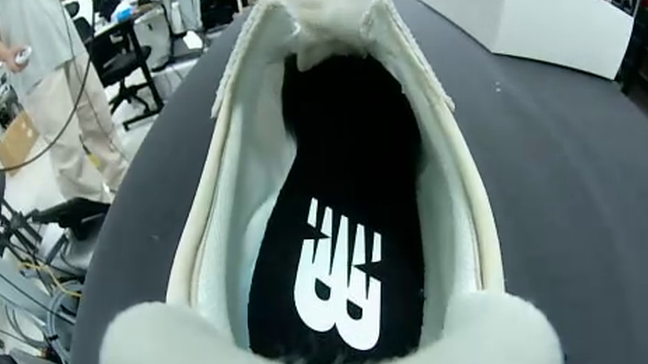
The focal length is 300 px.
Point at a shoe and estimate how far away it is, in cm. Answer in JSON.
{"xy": [347, 172], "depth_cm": 12.7}
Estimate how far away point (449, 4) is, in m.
0.39
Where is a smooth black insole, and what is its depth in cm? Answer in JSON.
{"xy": [335, 298], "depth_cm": 9.5}
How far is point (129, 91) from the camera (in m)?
1.62
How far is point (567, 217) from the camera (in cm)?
15.9
